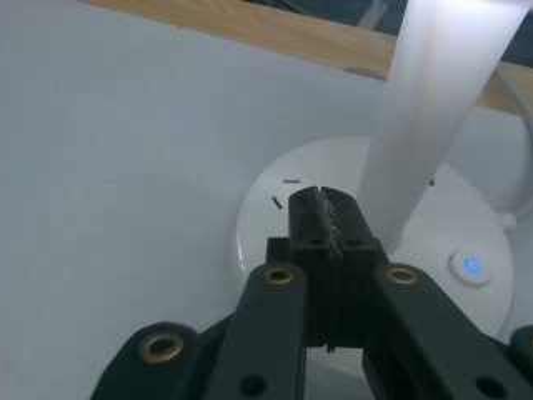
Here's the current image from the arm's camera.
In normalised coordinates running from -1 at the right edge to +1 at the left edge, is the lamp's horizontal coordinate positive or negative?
Negative
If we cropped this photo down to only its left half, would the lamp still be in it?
No
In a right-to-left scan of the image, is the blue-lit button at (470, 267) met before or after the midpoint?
Before
